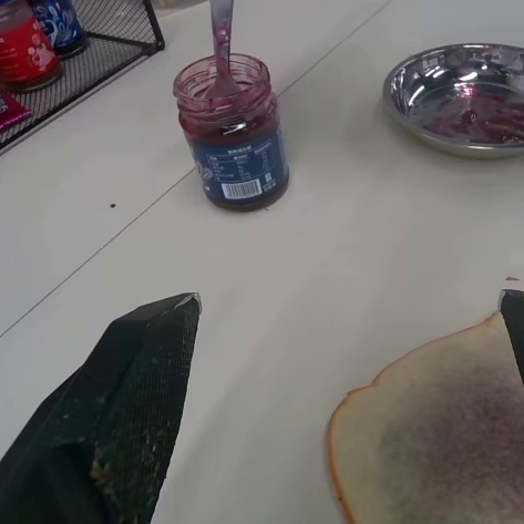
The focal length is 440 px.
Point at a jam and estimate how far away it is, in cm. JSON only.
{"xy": [233, 132], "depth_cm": 23.6}
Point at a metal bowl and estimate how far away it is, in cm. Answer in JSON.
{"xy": [476, 100], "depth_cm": 33.0}
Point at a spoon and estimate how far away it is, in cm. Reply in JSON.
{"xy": [225, 88], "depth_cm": 23.1}
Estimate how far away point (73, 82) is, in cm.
41.0
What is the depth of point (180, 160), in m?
0.32
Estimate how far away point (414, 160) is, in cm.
30.1
